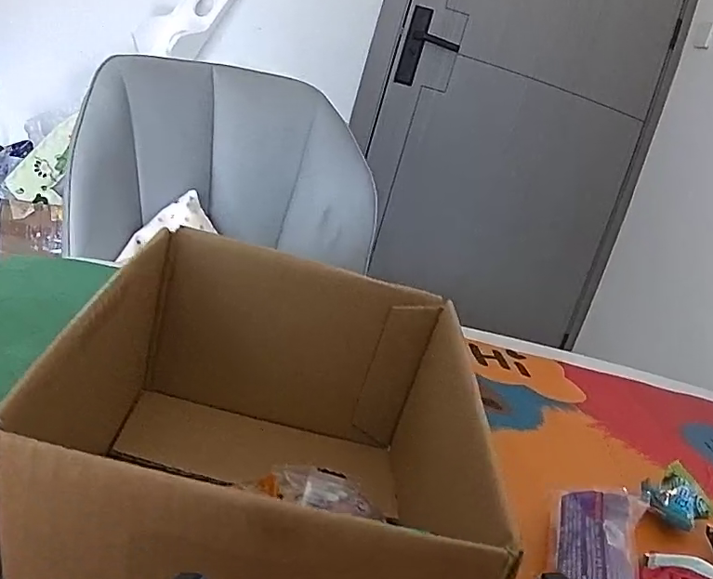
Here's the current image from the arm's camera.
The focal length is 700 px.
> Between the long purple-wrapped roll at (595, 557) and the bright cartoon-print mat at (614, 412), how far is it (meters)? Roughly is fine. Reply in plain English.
They're about 0.3 meters apart.
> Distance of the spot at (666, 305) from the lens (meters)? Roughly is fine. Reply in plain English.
Roughly 1.7 meters.
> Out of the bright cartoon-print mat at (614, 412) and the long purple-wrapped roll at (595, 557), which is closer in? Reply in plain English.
It looks like the long purple-wrapped roll is nearer.
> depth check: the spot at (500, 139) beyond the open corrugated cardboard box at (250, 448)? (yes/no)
yes
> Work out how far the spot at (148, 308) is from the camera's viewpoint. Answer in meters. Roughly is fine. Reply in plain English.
0.3 meters.
